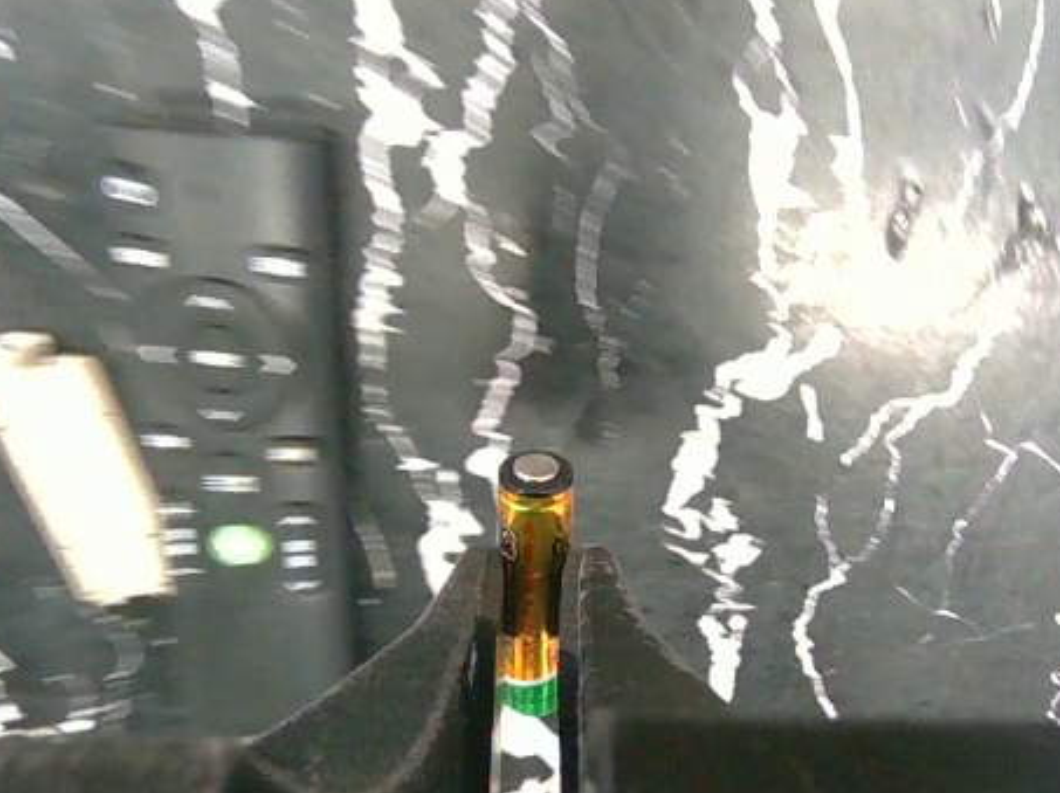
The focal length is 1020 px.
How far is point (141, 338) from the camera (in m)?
0.181
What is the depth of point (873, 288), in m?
0.182
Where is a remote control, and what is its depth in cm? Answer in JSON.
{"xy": [221, 260], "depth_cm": 17.3}
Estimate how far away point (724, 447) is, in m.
0.199
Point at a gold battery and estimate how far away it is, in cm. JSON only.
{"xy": [537, 478], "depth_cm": 13.7}
